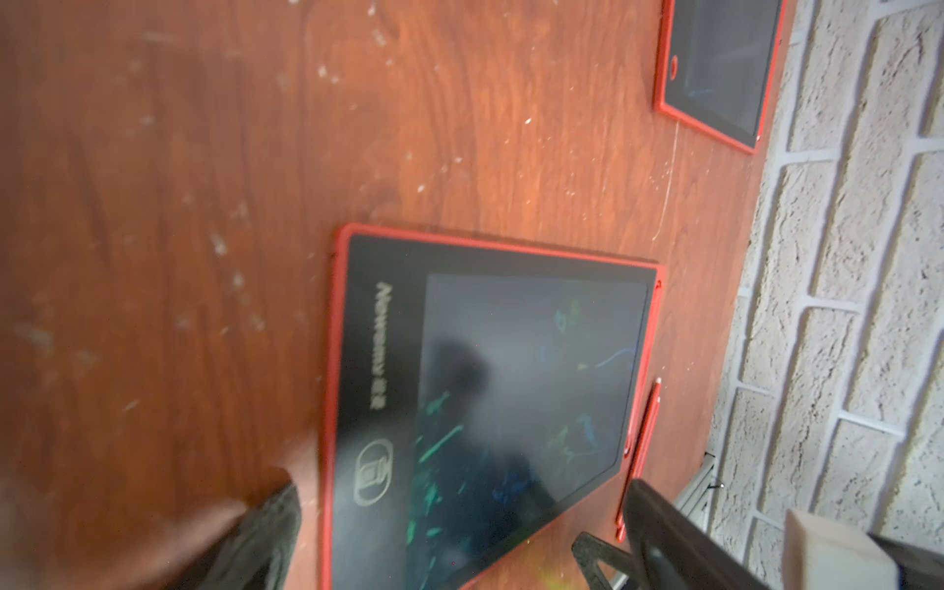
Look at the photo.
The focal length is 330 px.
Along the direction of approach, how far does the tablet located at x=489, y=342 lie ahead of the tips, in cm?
4.8 centimetres
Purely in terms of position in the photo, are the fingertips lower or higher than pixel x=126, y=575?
higher
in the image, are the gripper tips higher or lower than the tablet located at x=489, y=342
lower
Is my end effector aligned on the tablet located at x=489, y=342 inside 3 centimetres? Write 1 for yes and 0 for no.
1
